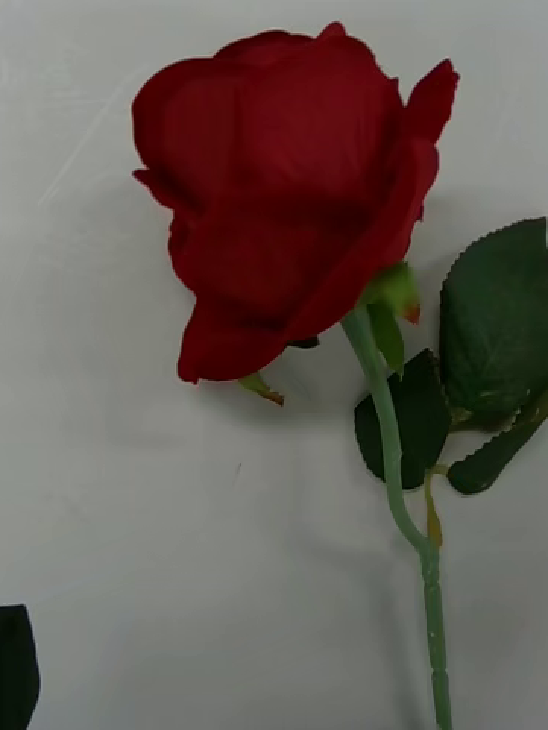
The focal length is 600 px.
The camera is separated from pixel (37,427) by 0.181 metres.
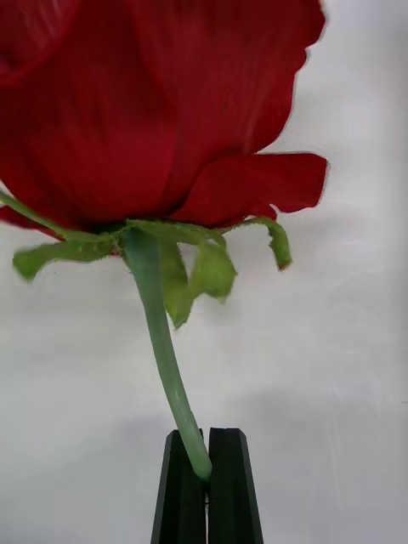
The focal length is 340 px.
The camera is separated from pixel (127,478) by 0.147 metres.
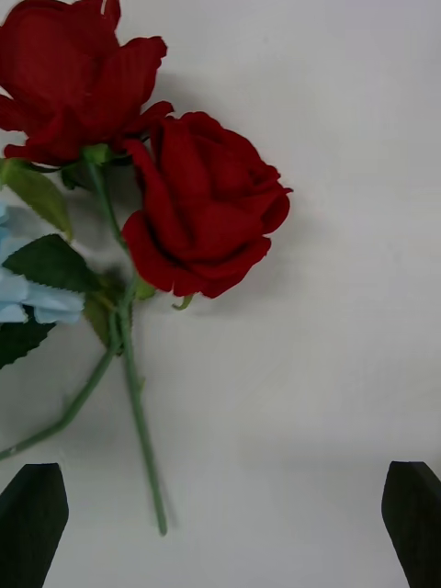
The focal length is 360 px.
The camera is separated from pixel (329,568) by 0.259 metres.
